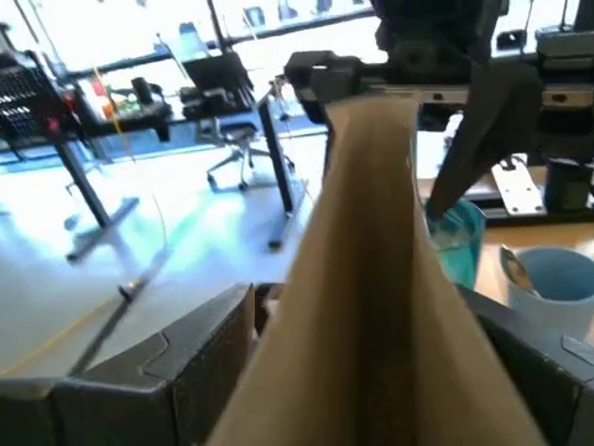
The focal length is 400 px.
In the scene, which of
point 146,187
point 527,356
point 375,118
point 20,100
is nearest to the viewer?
point 527,356

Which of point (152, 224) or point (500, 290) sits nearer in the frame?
point (500, 290)

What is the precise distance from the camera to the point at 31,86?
6.241ft

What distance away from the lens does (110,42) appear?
3279 millimetres

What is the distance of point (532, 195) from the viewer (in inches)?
23.37

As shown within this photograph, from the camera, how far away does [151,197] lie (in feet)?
10.438

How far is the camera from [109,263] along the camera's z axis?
2489mm

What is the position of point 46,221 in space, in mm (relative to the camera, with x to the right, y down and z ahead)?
(-1979, -15, 3195)

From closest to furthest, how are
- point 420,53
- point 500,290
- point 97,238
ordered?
point 420,53 < point 500,290 < point 97,238

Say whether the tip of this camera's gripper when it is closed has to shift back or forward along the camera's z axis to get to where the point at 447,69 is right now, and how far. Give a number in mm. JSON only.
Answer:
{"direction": "forward", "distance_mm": 115}

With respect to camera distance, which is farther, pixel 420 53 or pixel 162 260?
pixel 162 260

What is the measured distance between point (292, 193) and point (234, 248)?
53.2 cm

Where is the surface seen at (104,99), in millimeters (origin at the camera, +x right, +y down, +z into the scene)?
(-1013, -648, 2130)

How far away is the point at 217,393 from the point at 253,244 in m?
2.282

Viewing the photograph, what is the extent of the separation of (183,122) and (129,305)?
0.976 m

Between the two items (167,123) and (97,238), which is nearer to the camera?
(167,123)

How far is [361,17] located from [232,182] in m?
1.672

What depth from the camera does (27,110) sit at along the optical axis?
2.000 metres

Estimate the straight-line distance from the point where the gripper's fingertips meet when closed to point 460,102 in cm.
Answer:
17.0

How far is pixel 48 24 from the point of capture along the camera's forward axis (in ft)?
10.577

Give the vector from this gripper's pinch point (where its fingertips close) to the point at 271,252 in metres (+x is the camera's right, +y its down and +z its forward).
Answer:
(-0.154, 0.141, 2.126)

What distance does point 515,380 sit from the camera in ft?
0.231

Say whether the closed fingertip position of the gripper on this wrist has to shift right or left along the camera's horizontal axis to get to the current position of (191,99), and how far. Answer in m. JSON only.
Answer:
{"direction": "left", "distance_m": 0.537}

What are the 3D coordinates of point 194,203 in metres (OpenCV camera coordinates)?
(-0.742, -0.139, 2.939)

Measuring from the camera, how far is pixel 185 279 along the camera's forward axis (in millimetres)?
2179

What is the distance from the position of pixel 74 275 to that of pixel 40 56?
124.1 cm
